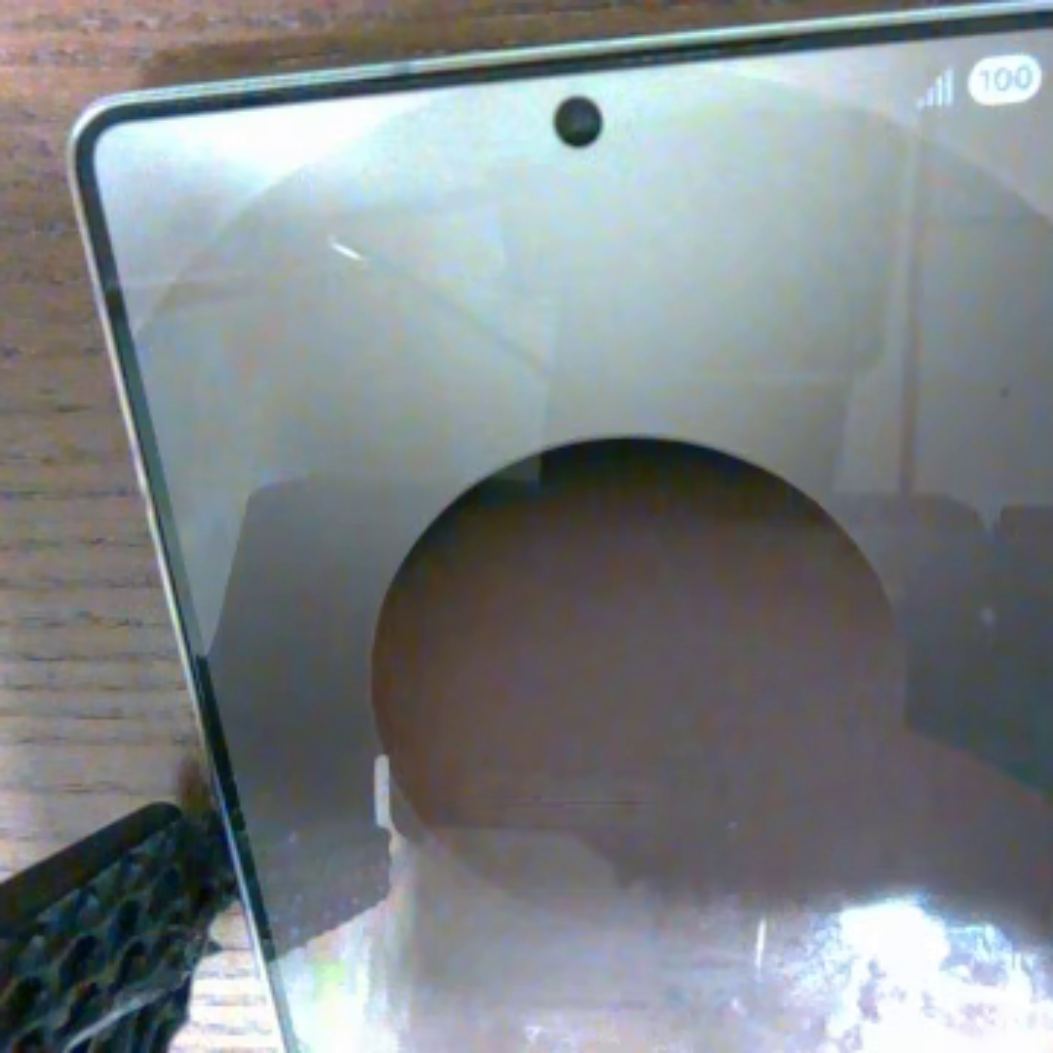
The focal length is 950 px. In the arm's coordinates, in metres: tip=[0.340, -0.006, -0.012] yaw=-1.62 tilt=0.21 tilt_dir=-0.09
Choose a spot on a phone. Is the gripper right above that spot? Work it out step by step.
Phone: at (615, 586)
Where the gripper would land: (641, 864)
Offset right in the picture ≈ -0.003 m
Offset up in the picture ≈ 0.031 m
Picture right, in the arm's axes = (cos(yaw), sin(yaw)) = (cos(-1.62), sin(-1.62)) = (-0.049, -0.999)
Picture up, in the arm's axes = (-sin(yaw), cos(yaw)) = (0.999, -0.049)
Move = offset right × picture right + offset up × picture up = -0.003 × (-0.049, -0.999) + 0.031 × (0.999, -0.049) = (0.031, 0.001) m
Target = tip + move = (0.340, -0.006) + (0.031, 0.001) = (0.371, -0.005) m
Distance to move = √(0.031² + 0.001²) = 0.031 m
Lined up (within 0.02 m)? 0.031 ≥ 0.02, so no
